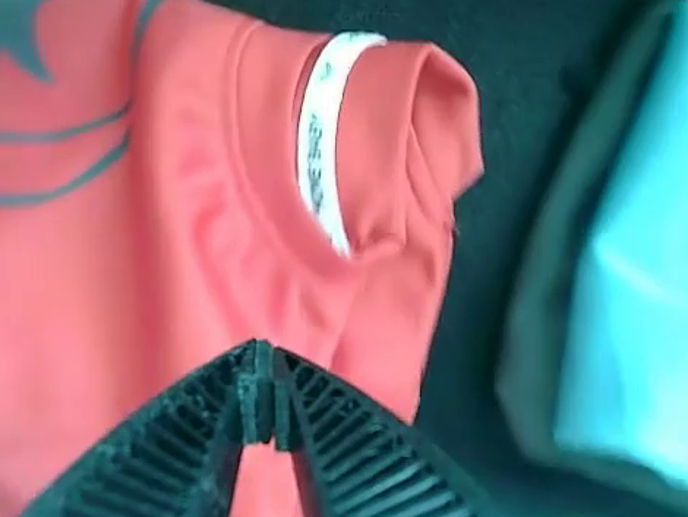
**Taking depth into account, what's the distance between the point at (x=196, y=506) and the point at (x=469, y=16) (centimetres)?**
18.8 centimetres

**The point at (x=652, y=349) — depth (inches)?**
7.1 inches

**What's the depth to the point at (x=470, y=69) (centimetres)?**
22.5 centimetres

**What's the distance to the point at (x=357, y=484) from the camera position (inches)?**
3.7 inches

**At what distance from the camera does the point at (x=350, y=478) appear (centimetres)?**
9.4 centimetres

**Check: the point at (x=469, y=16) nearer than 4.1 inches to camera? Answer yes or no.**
No

